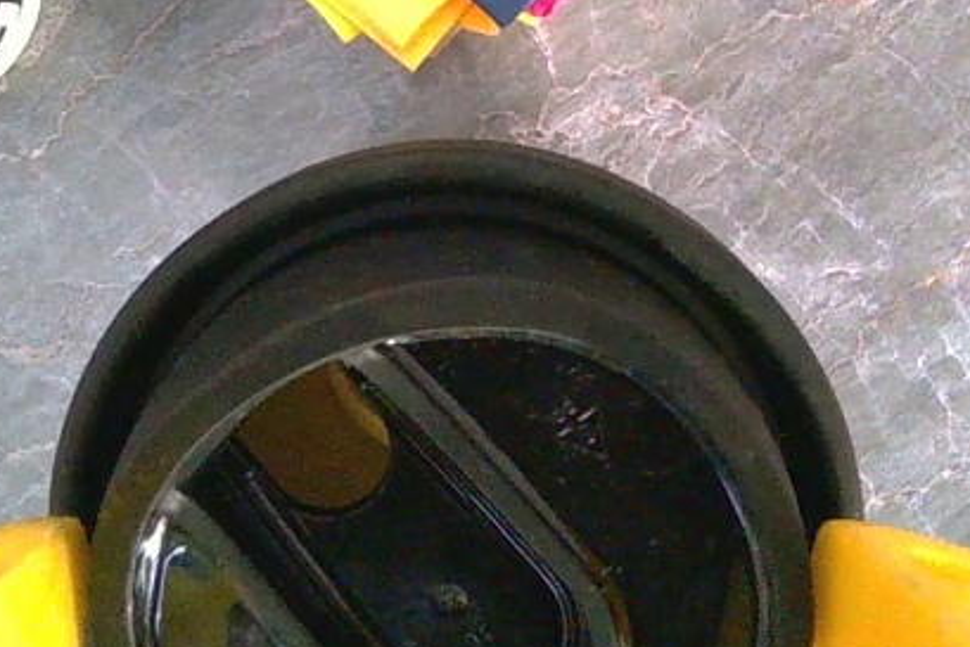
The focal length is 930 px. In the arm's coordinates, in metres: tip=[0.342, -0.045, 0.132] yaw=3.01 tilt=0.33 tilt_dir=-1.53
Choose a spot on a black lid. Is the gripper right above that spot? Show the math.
Black lid: at (439, 463)
Spot straight below the gripper: (452, 562)
Error right in the picture ≈ -0.001 m
Error up in the picture ≈ 0.011 m
Picture right, in the arm's axes = (cos(yaw), sin(yaw)) = (cos(3.01), sin(3.01)) = (-0.991, 0.131)
Picture up, in the arm's axes = (-sin(yaw), cos(yaw)) = (-0.131, -0.991)
Move = error right · picture right + error up · picture up = -0.001 · (-0.991, 0.131) + 0.011 · (-0.131, -0.991) = (0.000, -0.011) m
Target = tip + move = (0.342, -0.045) + (0.000, -0.011) = (0.342, -0.056) m
Distance to move = √(0.000² + (-0.011)²) = 0.011 m
Lined up (within 0.02 m)? 0.011 < 0.02, so yes
